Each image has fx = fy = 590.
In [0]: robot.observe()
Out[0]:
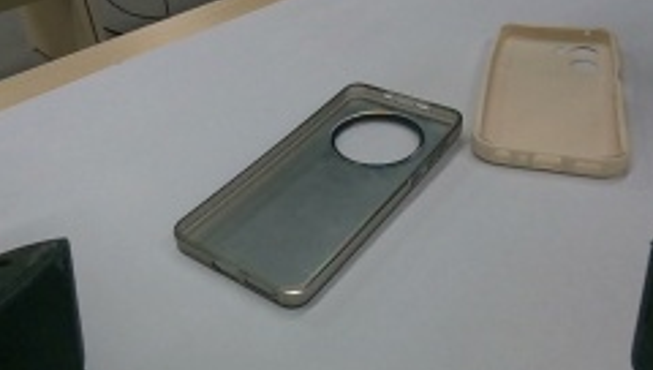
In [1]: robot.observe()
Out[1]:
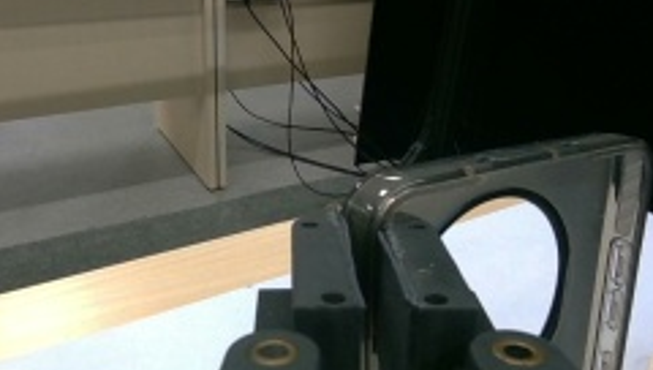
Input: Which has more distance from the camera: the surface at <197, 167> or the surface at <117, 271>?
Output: The surface at <197, 167>
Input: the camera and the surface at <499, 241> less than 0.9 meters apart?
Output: Yes
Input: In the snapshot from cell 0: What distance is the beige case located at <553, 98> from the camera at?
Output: 0.386 meters
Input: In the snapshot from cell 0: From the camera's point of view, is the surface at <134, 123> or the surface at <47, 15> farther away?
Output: The surface at <47, 15>
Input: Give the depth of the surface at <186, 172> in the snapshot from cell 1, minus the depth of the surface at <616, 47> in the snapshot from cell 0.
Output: 1.573 meters
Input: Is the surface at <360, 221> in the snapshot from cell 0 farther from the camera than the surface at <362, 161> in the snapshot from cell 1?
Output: No
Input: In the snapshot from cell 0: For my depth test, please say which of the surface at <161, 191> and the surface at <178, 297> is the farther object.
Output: The surface at <161, 191>
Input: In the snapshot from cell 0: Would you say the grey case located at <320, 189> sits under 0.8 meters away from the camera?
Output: Yes
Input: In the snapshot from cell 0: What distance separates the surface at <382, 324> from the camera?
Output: 0.245 meters
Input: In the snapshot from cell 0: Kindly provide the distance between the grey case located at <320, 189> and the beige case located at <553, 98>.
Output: 0.173 meters
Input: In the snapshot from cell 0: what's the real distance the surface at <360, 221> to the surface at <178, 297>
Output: 0.097 meters
